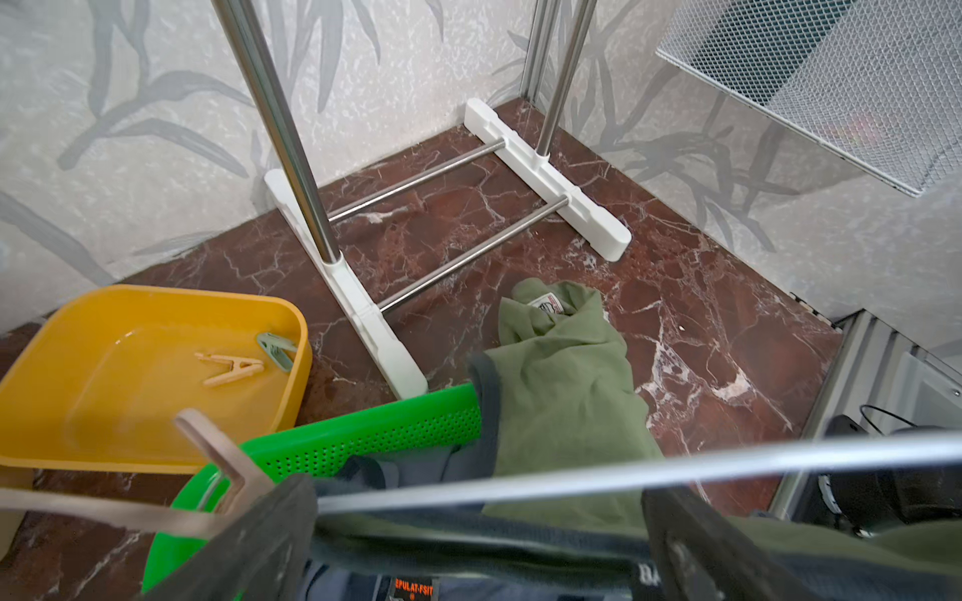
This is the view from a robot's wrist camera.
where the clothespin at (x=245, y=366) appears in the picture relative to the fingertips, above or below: above
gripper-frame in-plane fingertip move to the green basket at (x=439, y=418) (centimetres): 3.7 left; 14.3 down
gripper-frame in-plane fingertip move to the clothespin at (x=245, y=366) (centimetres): 26.4 left; 14.8 down
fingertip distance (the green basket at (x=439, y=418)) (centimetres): 22.3
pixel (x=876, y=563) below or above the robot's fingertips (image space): below
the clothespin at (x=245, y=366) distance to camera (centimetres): 38.1
